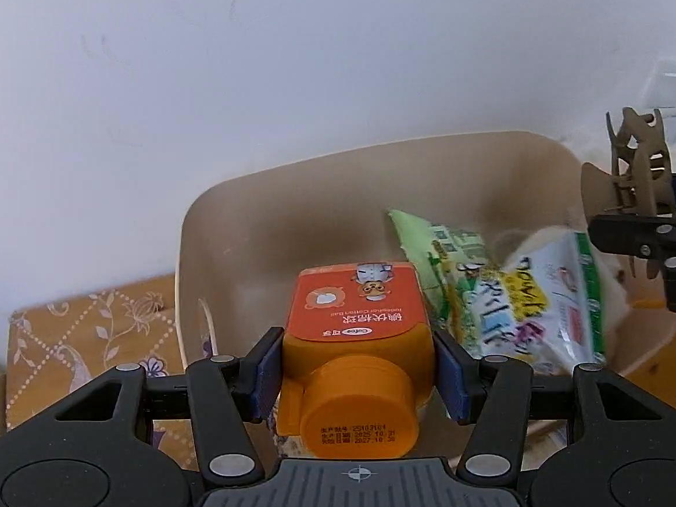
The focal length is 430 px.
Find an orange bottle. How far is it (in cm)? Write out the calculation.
Location: (356, 357)
Edges: (282, 353), (434, 365)
Size in pixels = √((434 − 282)² + (365 − 353)²) = 152 px
Real size ≈ 4.6 cm
Distance = focal length × real size ÷ size in pixels = 430 × 4.6 ÷ 152 = 13.0 cm
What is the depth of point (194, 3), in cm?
20.3
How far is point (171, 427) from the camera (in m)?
0.272
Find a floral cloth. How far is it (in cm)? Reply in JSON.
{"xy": [63, 343], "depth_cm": 28.8}
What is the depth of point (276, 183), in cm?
29.0
